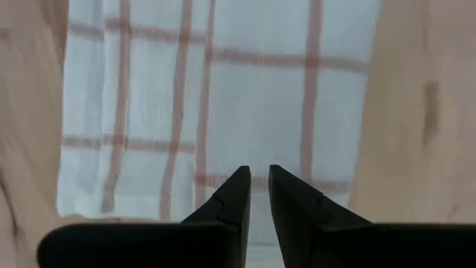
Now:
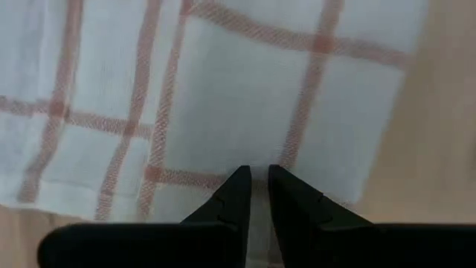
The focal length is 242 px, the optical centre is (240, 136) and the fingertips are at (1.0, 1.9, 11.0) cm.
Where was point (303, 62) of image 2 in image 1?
[300, 79]
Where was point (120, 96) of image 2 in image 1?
[163, 122]
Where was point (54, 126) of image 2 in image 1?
[117, 152]
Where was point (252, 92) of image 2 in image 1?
[267, 109]
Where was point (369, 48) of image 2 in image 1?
[341, 60]
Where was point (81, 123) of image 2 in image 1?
[136, 147]
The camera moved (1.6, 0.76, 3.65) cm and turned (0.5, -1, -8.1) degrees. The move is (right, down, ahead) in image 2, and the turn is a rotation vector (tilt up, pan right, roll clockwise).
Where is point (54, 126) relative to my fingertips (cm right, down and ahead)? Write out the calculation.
Match in image 1: (117, 152)
Lens distortion: small
Corrected for the turn = (117, 152) rotated by (-0.5, 1, 8.1) degrees = (121, 137)
Disparity in x = 121 - 54 = 67 px
Pixels from centre = 121 - 240 = -119 px
Depth = (focal length * move right - pixels from centre * move ahead) / disparity = (242 * 1.6 - (-119) * 3.65) / 67 = (387.2 - (-434.35)) / 67 = 821.55 / 67 = 12.3 cm
Right of the camera = (x - centre x) * depth / focal length = (54 - 240) * 12.3 / 242 = -9.5 cm
Down from the camera = (y - centre y) * depth / focal length = (126 - 136) * 12.3 / 242 = -0.5 cm
Offset = (right, down, depth) - fingertips = (-9.5, -0.5, 12.3) - (1.0, 1.9, 11.0) = (-10.5, -2.4, 1.3) cm
Between the fingers? no
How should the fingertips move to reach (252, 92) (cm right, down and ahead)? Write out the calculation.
Match in image 1: (267, 109)
Lens distortion: small
Corrected for the turn = (267, 109) rotated by (-0.5, 1, 8.1) degrees = (275, 115)
Disparity in x = 275 - 252 = 23 px
Pixels from centre = 275 - 240 = 35 px
Depth = (focal length * move right - pixels from centre * move ahead) / disparity = (242 * 1.6 - 35 * 3.65) / 23 = (387.2 - 127.75) / 23 = 259.45 / 23 = 11.3 cm
Right of the camera = (x - centre x) * depth / focal length = (252 - 240) * 11.3 / 242 = 0.6 cm
Down from the camera = (y - centre y) * depth / focal length = (92 - 136) * 11.3 / 242 = -2.1 cm
Offset = (right, down, depth) - fingertips = (0.6, -2.1, 11.3) - (1.0, 1.9, 11.0) = (-0.4, -4.0, 0.3) cm
Between the fingers? no
